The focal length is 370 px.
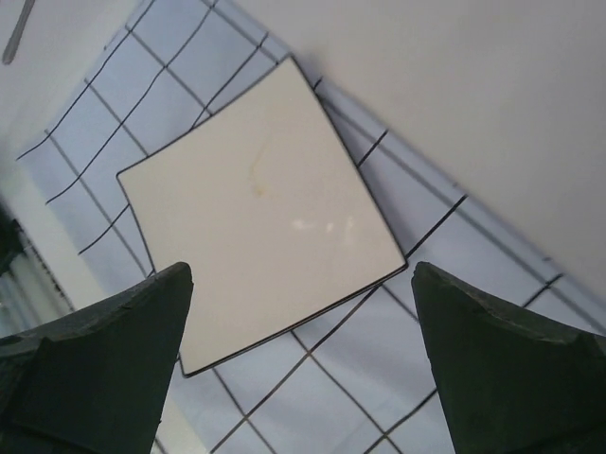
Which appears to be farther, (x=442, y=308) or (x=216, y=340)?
(x=216, y=340)

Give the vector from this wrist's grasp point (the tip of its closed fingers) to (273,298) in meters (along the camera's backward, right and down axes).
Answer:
(-0.166, -0.026, 0.044)

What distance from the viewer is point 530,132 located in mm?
278

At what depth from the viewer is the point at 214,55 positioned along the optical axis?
392 millimetres

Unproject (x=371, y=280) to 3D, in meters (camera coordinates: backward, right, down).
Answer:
(-0.284, 0.050, 0.041)

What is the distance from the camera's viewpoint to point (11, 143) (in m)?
0.485

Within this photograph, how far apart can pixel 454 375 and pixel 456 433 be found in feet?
0.055

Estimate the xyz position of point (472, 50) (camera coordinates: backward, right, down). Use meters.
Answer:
(-0.303, 0.138, -0.146)

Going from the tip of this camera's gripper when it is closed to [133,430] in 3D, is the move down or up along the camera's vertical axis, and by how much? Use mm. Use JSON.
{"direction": "down", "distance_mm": 38}

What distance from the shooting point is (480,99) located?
0.294 meters

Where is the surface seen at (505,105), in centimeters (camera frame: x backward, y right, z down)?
(-28.7, 15.6, -9.5)

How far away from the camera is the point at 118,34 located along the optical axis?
44.8 centimetres

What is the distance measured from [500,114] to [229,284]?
0.870ft

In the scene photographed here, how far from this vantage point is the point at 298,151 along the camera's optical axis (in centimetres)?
33.0

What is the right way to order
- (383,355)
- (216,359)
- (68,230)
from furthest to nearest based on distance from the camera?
(68,230) > (216,359) > (383,355)

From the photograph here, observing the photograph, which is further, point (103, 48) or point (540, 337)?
point (103, 48)

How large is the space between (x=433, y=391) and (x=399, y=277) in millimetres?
87

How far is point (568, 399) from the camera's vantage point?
63mm

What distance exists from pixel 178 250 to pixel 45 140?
26.8cm

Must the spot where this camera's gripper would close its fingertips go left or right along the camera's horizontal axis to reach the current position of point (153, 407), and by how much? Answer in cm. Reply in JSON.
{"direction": "left", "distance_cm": 4.4}

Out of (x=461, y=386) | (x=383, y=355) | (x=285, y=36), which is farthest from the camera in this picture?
(x=285, y=36)

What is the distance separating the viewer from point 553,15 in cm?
28.7

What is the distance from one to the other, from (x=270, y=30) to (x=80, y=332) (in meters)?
0.368

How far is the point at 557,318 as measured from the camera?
0.832ft

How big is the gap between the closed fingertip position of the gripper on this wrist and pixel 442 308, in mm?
56

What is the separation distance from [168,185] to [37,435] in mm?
323

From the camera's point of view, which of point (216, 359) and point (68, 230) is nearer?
point (216, 359)
